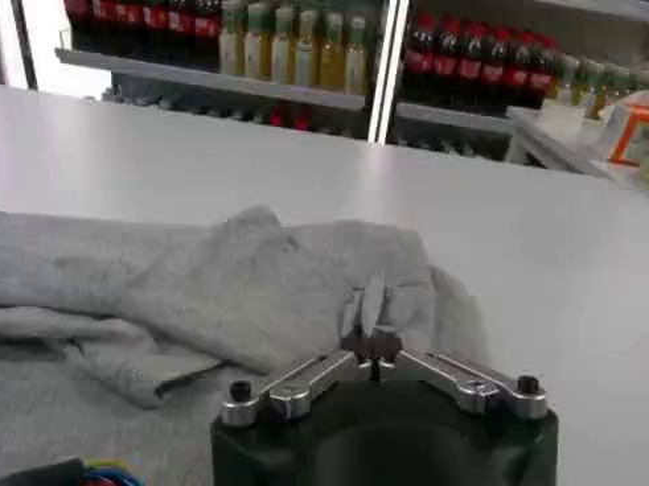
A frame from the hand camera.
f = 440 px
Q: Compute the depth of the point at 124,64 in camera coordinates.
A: 128.2 centimetres.
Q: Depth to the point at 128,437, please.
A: 17.0 centimetres.
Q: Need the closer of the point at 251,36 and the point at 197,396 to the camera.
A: The point at 197,396.
